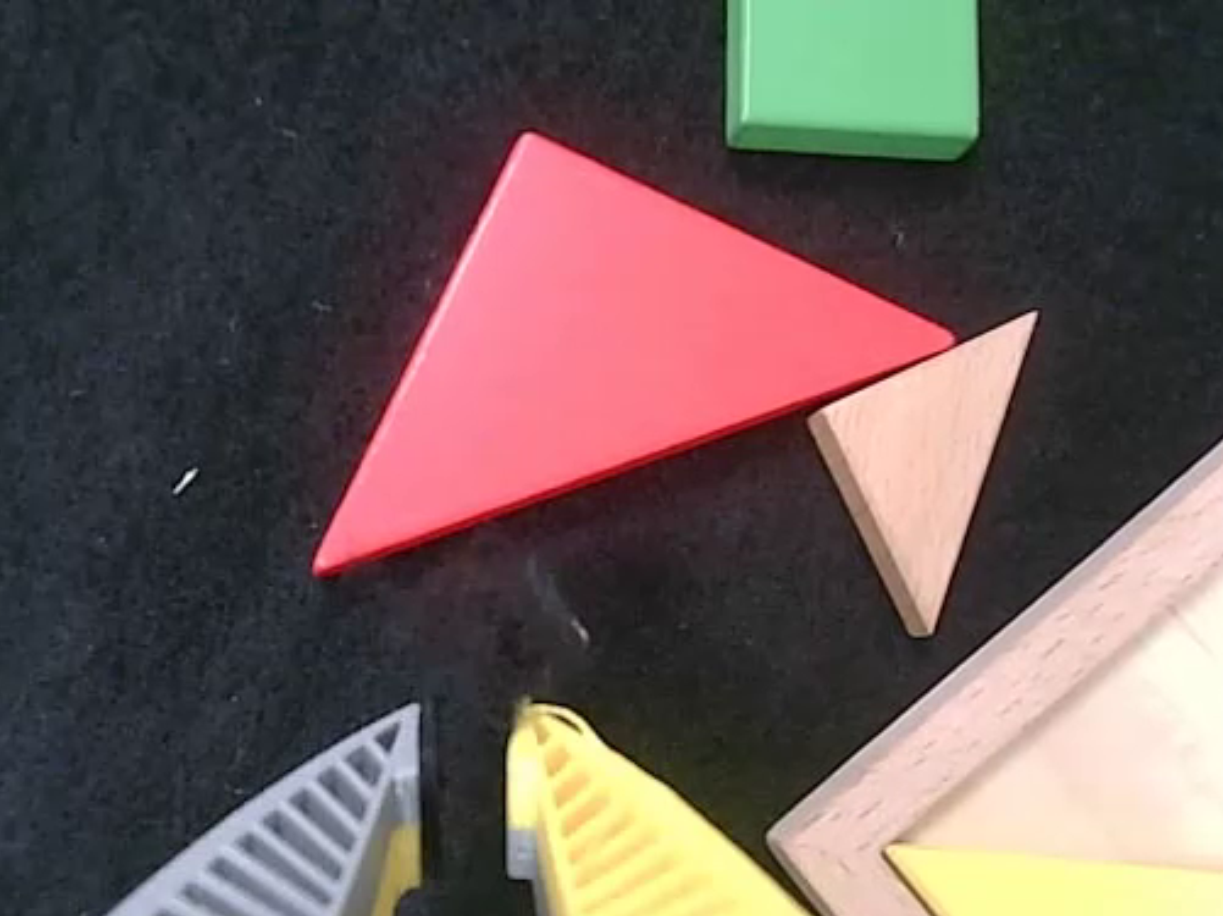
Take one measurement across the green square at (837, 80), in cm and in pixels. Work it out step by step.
True span ≈ 3.6 cm
Edge pixels: (726, 80), (980, 80)
Span in the image = 980 - 726 = 254 px
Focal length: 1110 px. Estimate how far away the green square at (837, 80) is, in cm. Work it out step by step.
Distance = focal length · true span / span in the image = 1110 · 3.6 / 254 = 15.7 cm
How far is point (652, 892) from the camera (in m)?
0.100
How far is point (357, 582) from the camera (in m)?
0.153
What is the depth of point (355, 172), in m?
0.159
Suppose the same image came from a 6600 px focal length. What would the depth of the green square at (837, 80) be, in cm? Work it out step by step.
Distance = focal length · true span / span in the image = 6600 · 3.6 / 254 = 93.5 cm
